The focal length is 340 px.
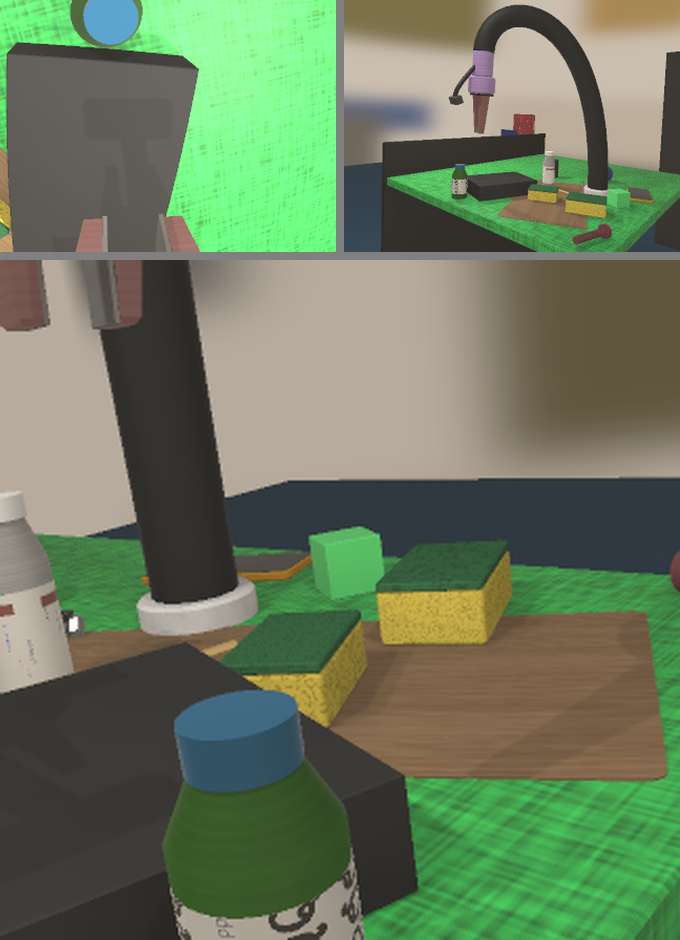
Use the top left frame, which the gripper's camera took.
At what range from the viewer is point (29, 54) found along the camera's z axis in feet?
0.73

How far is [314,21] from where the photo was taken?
0.32 m

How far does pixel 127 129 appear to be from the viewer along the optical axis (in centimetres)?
26.5

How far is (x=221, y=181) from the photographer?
373 millimetres

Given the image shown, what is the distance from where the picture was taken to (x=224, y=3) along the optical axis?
0.943 ft

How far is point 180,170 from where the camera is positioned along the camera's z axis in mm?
352

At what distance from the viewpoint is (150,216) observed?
0.31 m
